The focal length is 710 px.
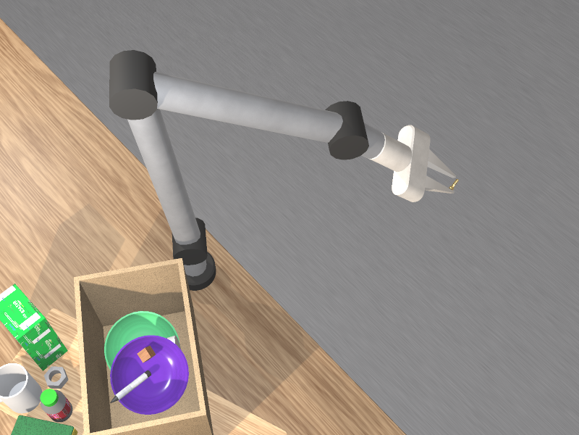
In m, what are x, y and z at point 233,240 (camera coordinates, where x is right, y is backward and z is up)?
(-0.192, -2.434, -0.078)

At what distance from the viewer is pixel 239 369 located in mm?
1454

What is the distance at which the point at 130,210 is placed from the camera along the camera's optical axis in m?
1.644

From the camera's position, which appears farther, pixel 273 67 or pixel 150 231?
pixel 273 67

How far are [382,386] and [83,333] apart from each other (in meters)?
1.169

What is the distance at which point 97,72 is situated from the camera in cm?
281.1

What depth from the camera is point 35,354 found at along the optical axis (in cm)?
137.9

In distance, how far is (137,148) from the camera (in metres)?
2.624

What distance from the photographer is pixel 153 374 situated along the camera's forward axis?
130.9 centimetres

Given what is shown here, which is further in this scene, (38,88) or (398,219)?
(398,219)

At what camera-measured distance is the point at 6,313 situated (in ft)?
4.334

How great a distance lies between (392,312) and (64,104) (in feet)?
3.920

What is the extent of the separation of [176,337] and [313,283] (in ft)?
3.453

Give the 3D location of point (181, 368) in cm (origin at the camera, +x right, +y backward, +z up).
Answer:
(-19.9, -131.1, -27.8)

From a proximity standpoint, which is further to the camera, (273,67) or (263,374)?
(273,67)

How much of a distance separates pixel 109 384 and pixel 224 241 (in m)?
1.043

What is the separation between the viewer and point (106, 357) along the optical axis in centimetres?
134.3
